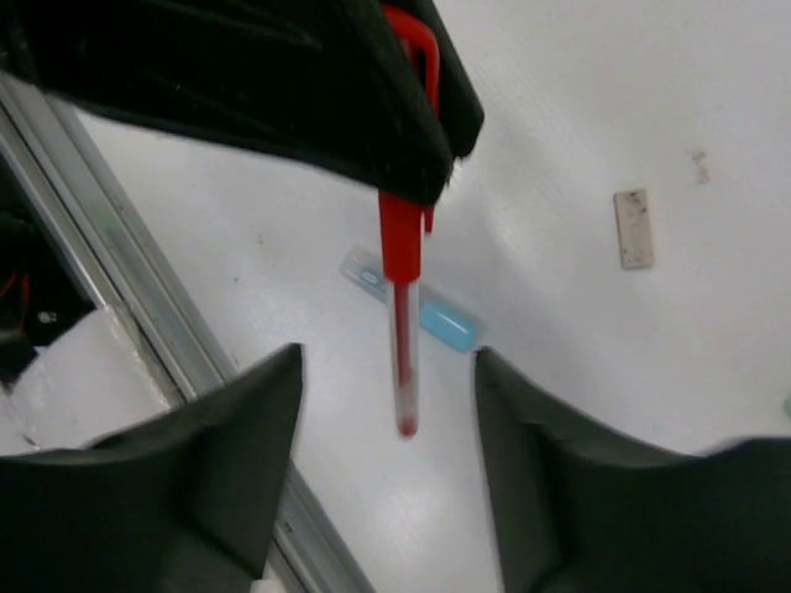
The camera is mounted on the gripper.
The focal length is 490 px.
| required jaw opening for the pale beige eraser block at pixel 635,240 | 2 centimeters |
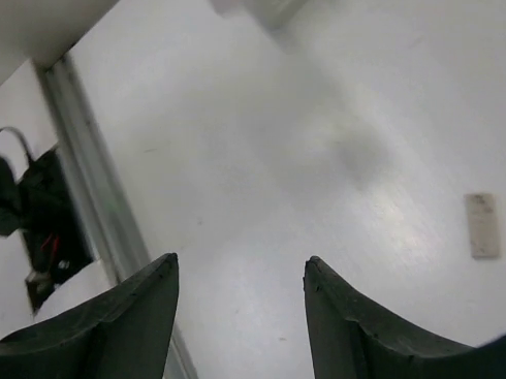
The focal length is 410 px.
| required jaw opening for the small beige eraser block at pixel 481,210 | 2 centimeters |
